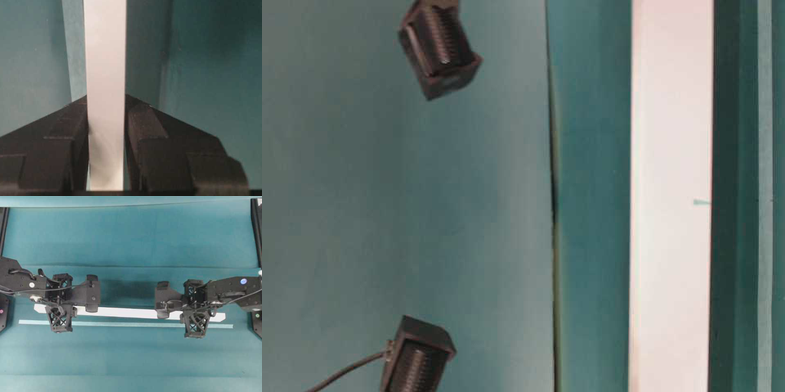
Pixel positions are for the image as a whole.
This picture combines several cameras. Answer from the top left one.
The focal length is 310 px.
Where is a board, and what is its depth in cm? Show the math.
Location: (104, 38)
Edge pixels: (86, 79), (124, 79)
Apparent size = 124 - 86 = 38 px
Real size ≈ 1.4 cm
Distance = focal length * real size / apparent size = 310 * 1.4 / 38 = 11.4 cm
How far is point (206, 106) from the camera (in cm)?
19.9
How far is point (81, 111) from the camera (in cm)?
12.0
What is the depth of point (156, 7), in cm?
17.5
